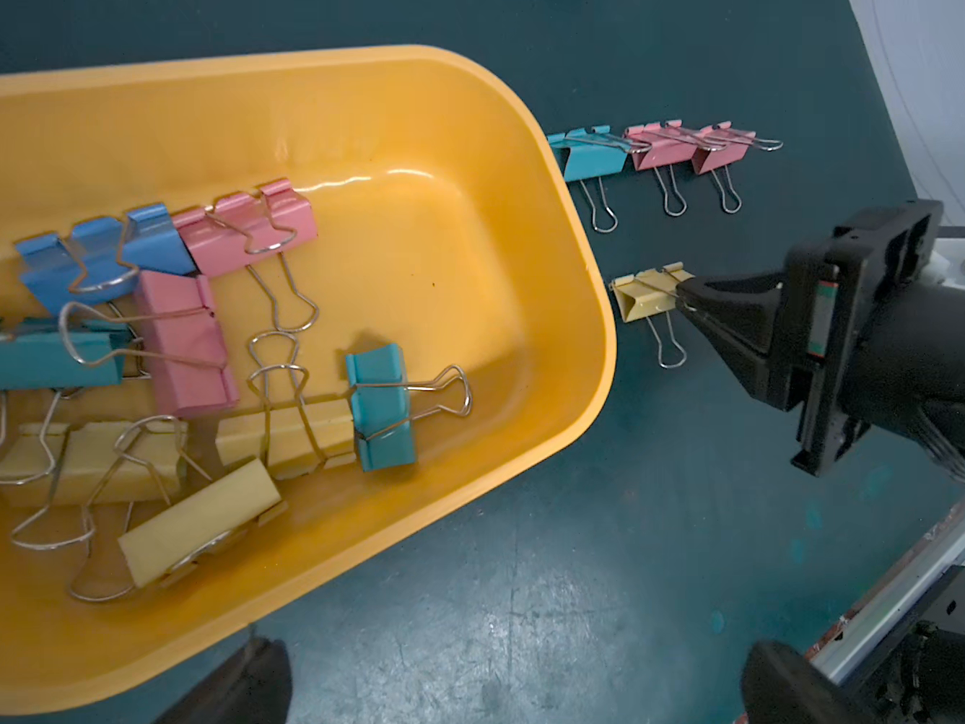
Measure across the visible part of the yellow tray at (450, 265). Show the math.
Real size ≈ 16.5 cm
Edge pixels: (190, 61), (234, 631)
Apparent size = √((234 − 190)² + (631 − 61)²) = 572 px
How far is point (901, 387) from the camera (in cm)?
17.5
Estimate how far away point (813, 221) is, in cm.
38.6
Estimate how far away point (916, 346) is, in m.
0.173
